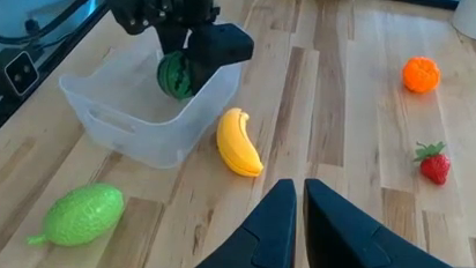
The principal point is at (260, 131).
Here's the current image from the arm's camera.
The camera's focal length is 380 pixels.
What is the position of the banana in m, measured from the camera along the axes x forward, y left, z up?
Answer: (0.409, 0.027, -0.023)
